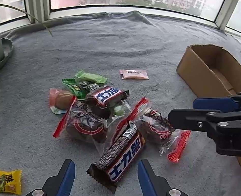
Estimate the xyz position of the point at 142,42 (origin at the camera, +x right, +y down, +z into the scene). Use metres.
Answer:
(0.054, -0.135, 0.363)

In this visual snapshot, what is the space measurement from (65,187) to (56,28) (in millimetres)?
384

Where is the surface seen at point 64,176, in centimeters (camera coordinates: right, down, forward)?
(-3.6, 4.9, 8.7)

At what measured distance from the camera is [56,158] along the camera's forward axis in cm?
15.9

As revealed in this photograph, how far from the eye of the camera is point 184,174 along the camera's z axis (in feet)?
0.568

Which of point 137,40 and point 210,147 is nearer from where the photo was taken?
point 210,147

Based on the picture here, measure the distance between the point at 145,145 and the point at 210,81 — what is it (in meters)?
0.155

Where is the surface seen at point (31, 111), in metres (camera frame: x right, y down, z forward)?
(-0.123, 0.015, 0.192)

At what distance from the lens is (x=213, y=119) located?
103 mm

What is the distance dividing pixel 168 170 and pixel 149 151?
0.115 feet

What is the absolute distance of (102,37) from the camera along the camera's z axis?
346 millimetres

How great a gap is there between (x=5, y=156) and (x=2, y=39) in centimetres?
29.3

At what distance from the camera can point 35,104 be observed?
200 millimetres

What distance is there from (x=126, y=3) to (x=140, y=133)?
48.2 cm

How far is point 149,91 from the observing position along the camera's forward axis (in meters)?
0.254

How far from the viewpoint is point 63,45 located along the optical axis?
0.996 feet

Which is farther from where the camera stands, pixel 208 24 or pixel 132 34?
pixel 208 24

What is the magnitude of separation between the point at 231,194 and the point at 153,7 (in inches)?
24.32

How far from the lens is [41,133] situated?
174mm

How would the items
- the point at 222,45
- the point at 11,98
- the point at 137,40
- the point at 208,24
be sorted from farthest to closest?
the point at 208,24
the point at 222,45
the point at 137,40
the point at 11,98

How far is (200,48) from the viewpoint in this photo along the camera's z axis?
0.290m

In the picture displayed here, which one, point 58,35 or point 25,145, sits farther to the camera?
point 58,35

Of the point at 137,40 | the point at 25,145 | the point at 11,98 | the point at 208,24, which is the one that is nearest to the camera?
the point at 25,145
